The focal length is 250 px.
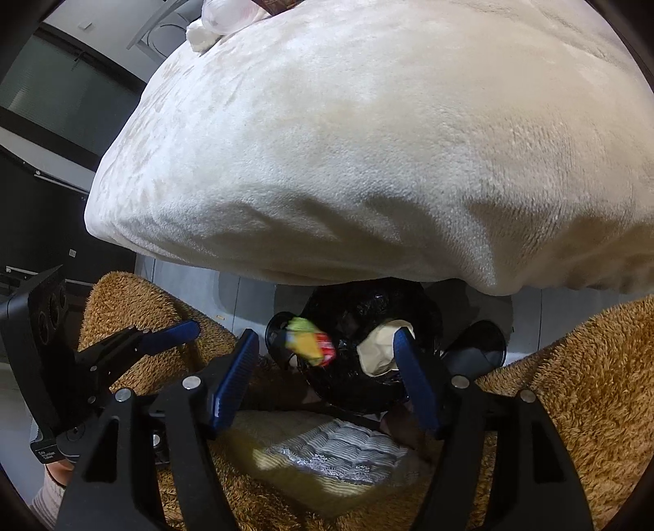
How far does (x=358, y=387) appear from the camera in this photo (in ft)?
1.477

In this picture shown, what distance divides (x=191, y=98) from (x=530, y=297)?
2.054 feet

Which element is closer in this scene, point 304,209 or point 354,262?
point 304,209

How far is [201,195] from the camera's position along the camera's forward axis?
0.130 meters

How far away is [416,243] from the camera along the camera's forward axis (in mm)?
117

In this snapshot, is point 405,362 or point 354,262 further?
point 354,262

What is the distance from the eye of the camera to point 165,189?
0.145 metres

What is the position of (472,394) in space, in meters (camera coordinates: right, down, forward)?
(0.049, 0.041, 0.065)

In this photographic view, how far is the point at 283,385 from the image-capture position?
413 mm

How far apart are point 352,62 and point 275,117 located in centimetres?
4.8

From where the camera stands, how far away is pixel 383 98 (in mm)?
83

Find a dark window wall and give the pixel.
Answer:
(61, 94)

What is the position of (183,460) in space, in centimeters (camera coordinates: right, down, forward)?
(-3.4, 4.6, 4.1)

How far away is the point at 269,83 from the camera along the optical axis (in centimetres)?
11.0

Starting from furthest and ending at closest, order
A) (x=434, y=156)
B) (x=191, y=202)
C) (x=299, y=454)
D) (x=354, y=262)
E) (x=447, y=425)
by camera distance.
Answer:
(x=299, y=454)
(x=354, y=262)
(x=191, y=202)
(x=434, y=156)
(x=447, y=425)

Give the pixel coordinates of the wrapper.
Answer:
(309, 341)

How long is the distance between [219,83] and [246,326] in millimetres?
660

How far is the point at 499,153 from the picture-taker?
68 mm

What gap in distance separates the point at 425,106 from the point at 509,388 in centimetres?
22.5
